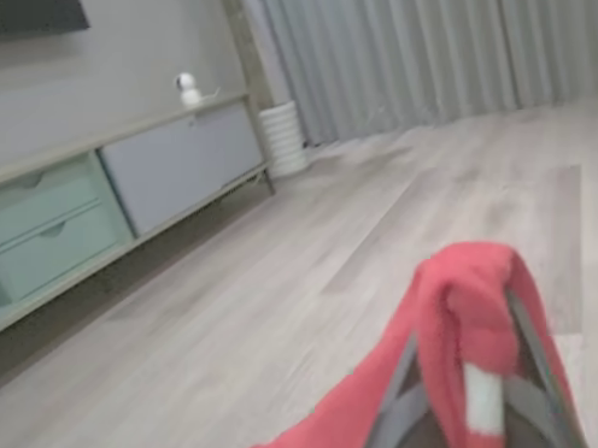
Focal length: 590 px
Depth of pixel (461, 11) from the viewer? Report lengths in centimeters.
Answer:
336.3cm
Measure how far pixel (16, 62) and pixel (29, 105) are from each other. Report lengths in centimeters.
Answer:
14.8cm
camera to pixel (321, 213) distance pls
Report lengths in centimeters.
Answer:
243.4cm
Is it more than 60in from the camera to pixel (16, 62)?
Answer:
Yep
